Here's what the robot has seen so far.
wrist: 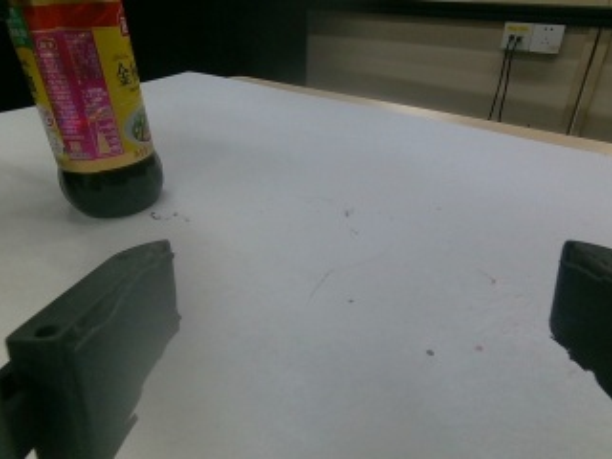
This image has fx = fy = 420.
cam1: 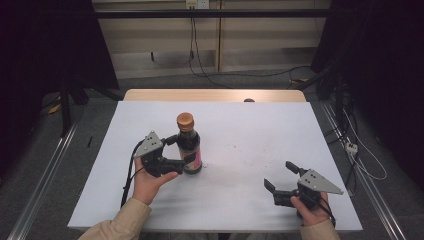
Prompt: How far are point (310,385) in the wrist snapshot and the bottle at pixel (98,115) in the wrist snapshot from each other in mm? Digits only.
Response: 201

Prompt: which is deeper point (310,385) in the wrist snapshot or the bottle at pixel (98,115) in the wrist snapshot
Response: bottle at pixel (98,115) in the wrist snapshot

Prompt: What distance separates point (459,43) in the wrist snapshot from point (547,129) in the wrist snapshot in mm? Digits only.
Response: 422

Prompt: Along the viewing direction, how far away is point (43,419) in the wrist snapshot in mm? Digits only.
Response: 60

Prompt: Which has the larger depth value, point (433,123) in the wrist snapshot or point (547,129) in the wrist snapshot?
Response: point (547,129) in the wrist snapshot

